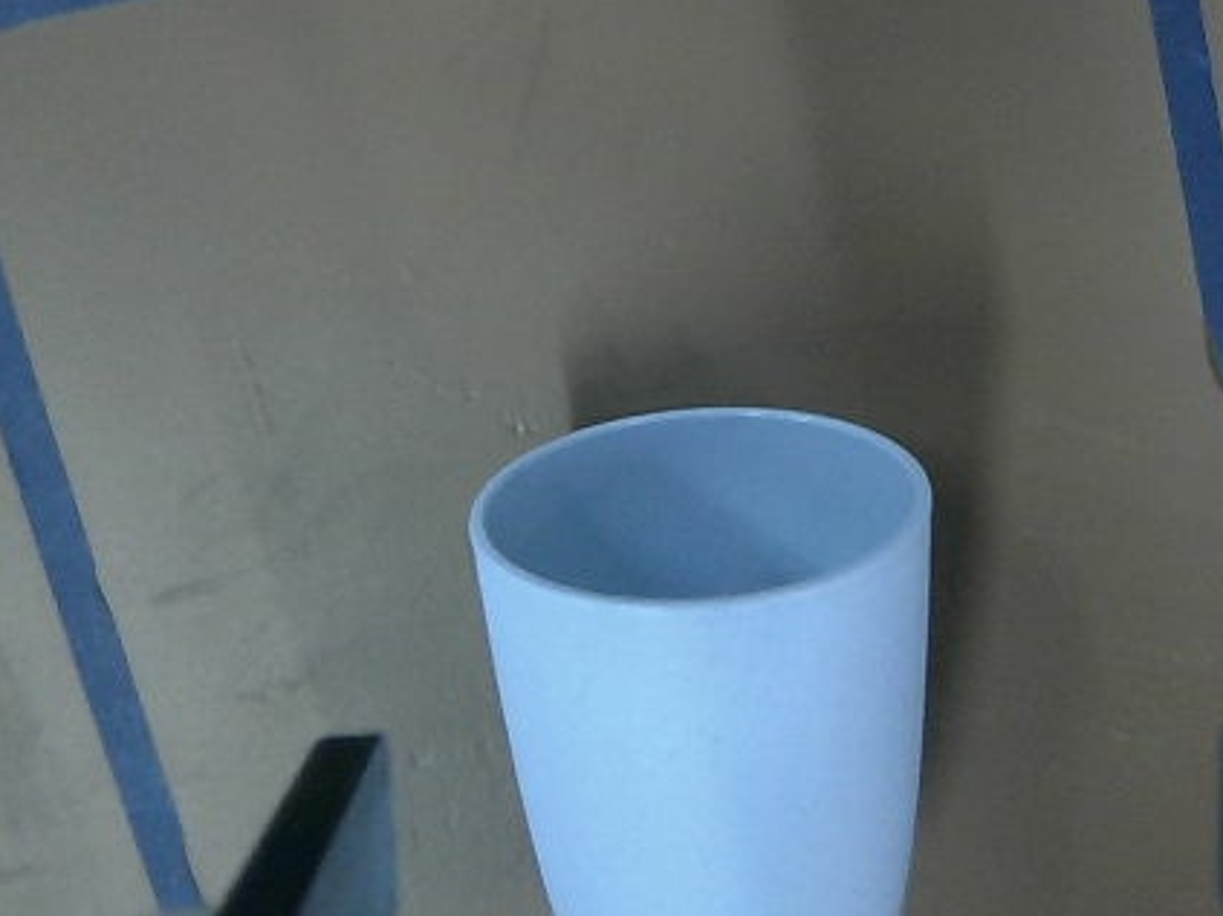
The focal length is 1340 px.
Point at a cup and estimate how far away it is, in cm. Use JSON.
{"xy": [706, 573], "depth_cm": 26.6}
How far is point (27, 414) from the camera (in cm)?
26.2
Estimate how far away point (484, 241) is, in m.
0.262
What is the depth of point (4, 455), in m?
0.263
